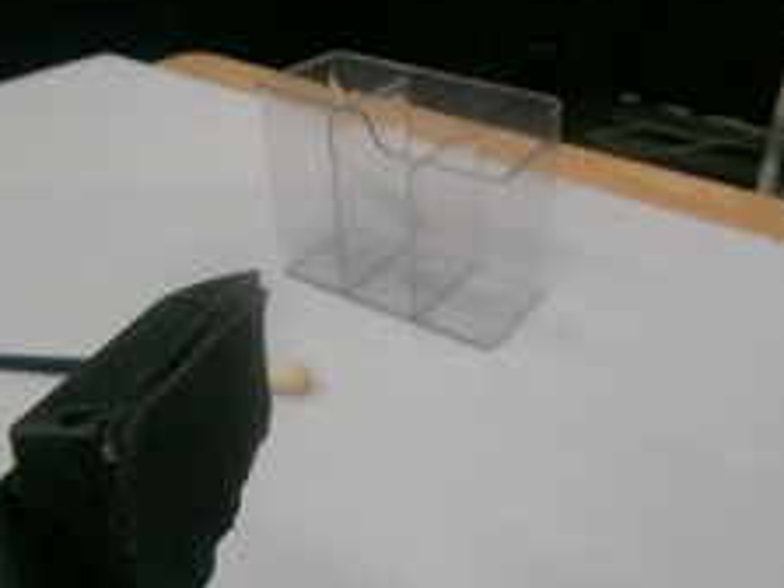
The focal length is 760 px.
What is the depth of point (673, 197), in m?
0.526
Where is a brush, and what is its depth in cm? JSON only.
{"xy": [8, 365], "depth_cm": 32.6}
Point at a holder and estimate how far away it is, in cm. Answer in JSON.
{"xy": [414, 194], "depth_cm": 32.4}
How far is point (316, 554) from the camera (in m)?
0.255
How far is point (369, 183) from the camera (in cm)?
33.4
